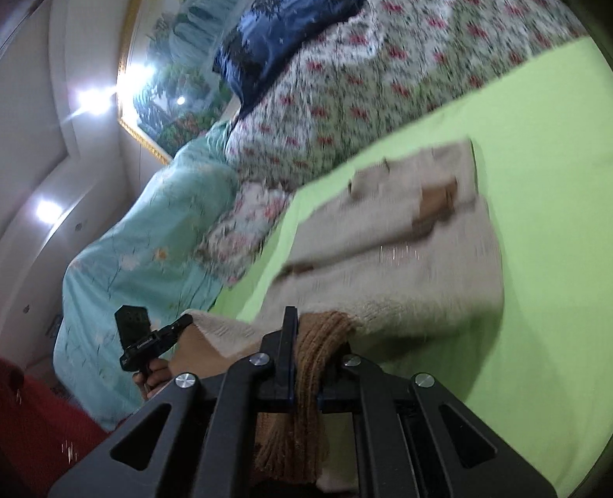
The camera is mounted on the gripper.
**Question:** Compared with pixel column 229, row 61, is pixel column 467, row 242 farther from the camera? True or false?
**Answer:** false

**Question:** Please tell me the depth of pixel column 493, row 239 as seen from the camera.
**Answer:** about 7.6 in

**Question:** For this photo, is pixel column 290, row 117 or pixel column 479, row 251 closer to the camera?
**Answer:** pixel column 479, row 251

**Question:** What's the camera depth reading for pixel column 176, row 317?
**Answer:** about 28.0 in

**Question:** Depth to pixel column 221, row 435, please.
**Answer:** about 1.8 in

